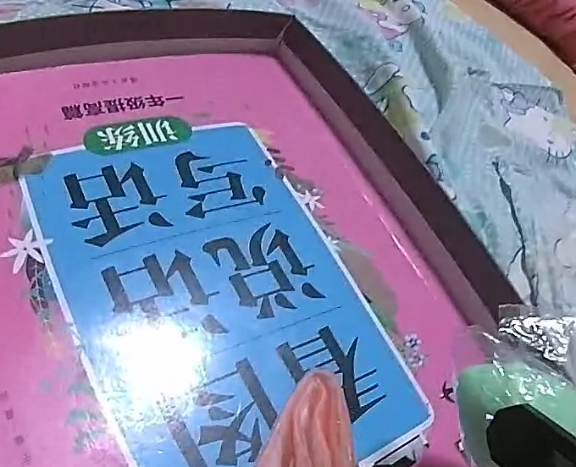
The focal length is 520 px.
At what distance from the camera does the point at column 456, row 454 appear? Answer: It's about 183 mm away.
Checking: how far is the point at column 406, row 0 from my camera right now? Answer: The depth is 427 mm.
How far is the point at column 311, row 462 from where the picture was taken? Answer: The depth is 77 mm.
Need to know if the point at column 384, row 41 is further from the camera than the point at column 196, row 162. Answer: yes
